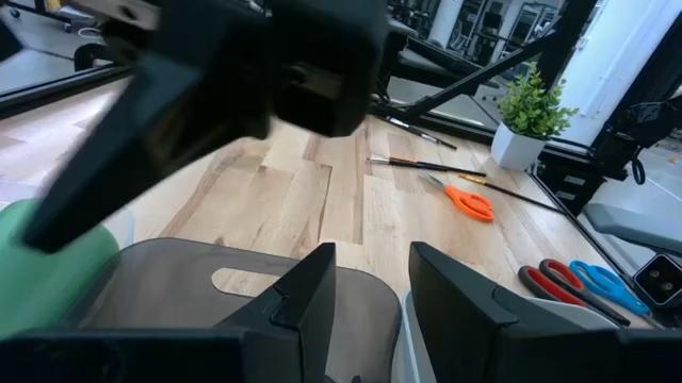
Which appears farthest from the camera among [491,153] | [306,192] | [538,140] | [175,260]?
[491,153]

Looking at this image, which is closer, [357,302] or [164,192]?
[357,302]

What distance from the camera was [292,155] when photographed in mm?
468

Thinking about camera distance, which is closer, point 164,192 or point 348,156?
point 164,192

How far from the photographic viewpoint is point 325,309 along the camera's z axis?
3.19 inches

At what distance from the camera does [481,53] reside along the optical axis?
427.4 centimetres

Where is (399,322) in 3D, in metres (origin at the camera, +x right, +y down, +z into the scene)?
(0.043, 0.100, 0.268)

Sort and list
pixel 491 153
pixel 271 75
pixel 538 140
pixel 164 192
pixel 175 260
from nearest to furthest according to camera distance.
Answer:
pixel 271 75, pixel 175 260, pixel 164 192, pixel 538 140, pixel 491 153

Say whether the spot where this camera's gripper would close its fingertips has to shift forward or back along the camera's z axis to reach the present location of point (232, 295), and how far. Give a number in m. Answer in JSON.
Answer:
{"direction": "forward", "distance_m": 0.143}

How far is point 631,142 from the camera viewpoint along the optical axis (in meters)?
0.708

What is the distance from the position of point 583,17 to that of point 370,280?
0.622 meters

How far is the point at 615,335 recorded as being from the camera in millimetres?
37

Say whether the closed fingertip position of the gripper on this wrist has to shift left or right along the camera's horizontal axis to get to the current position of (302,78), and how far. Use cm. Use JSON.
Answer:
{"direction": "left", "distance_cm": 2.4}

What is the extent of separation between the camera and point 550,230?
1.534 ft

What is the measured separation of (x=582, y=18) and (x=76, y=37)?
4435 mm

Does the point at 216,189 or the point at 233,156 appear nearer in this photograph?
the point at 216,189

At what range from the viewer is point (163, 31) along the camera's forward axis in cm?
9.4

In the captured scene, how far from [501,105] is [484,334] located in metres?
0.662

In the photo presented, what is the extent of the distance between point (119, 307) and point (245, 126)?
0.174 metres

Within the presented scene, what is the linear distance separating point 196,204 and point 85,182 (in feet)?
0.840

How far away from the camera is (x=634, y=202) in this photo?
309.1cm

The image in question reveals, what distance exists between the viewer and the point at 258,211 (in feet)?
1.134

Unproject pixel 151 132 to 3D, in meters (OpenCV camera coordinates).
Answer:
(-0.053, -0.017, 0.094)

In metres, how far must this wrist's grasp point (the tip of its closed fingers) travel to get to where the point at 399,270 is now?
0.221

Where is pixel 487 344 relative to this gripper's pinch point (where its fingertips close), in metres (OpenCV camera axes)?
(0.016, 0.008, -0.047)

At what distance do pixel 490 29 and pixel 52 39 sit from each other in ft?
15.270

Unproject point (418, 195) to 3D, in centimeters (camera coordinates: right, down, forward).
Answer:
(9.9, 0.1, 45.9)
